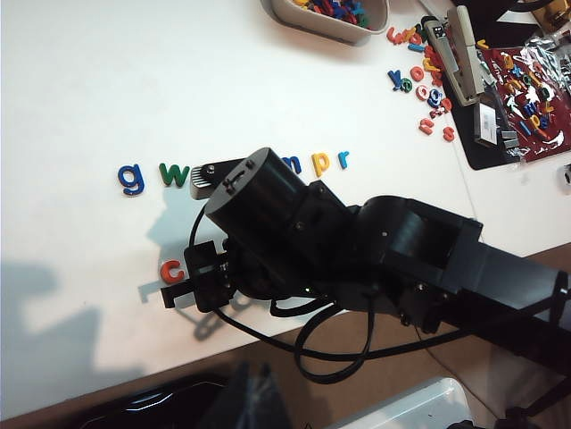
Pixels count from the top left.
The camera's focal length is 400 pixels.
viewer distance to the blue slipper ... Not visible
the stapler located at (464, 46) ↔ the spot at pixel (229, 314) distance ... 56.4 centimeters
